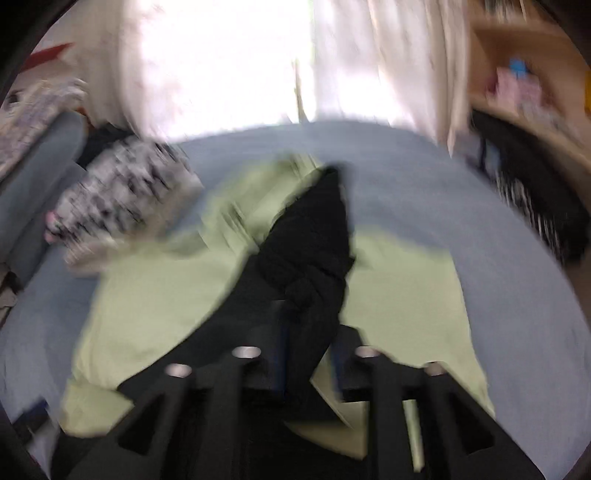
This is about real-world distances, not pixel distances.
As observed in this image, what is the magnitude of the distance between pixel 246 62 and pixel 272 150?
1.110m

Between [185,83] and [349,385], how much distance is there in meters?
1.765

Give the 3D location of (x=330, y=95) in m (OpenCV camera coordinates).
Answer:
(0.198, -0.988, 1.218)

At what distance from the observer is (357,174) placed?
0.452 metres

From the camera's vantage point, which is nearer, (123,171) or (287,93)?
(123,171)

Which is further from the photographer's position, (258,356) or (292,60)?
(292,60)

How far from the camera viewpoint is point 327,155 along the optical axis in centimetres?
51.8

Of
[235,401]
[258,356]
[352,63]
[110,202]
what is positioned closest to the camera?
[235,401]

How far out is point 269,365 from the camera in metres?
0.075

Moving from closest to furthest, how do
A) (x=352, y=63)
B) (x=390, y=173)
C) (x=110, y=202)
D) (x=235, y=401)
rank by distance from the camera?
(x=235, y=401), (x=110, y=202), (x=390, y=173), (x=352, y=63)

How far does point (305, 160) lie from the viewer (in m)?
0.487

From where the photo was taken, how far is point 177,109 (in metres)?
1.231

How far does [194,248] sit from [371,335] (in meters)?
0.275

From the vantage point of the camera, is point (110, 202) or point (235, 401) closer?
point (235, 401)

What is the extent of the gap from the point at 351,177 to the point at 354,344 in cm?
40.9

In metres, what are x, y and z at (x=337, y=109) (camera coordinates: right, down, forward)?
(0.253, -0.917, 1.277)

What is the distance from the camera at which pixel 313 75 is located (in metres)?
1.132

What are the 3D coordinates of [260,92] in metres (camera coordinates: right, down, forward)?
(-0.254, -1.025, 1.227)

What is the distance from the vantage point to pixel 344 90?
1182 millimetres

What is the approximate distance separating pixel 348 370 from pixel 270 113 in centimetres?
159.3

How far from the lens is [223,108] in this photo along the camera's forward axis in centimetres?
127.9

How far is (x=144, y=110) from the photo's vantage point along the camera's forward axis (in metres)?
1.168

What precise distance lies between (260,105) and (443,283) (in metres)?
1.503
